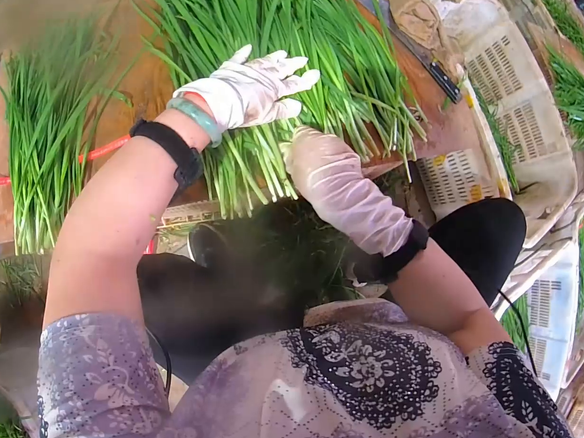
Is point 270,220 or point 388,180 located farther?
point 388,180

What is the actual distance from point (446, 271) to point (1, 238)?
61.7 centimetres

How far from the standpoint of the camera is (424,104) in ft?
1.419

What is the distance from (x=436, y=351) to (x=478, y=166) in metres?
0.538

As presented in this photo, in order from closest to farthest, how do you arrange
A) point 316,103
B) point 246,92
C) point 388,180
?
point 246,92, point 316,103, point 388,180

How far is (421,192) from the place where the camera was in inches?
33.71

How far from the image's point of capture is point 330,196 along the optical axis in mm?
280

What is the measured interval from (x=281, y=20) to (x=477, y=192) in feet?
1.889

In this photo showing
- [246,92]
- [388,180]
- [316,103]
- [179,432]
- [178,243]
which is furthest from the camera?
[388,180]

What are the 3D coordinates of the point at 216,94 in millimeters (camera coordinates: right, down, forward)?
(-70, -119, 255)

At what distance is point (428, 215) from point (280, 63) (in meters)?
0.707

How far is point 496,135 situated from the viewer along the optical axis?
32.52 inches

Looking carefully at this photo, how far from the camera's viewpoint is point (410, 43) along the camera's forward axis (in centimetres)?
43.1

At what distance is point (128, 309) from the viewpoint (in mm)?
190

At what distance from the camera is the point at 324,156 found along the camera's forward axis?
0.296 metres

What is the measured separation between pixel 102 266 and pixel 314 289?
24.06 inches

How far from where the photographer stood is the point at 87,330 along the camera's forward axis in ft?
0.494

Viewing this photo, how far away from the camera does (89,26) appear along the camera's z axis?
31.7 centimetres

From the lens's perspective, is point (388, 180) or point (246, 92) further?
point (388, 180)

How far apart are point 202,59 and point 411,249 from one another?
0.344m

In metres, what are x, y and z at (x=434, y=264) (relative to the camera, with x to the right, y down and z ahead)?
(0.140, 0.046, 0.261)

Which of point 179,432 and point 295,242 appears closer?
point 179,432

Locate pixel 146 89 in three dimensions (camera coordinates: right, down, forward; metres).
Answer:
(-0.202, -0.183, 0.347)
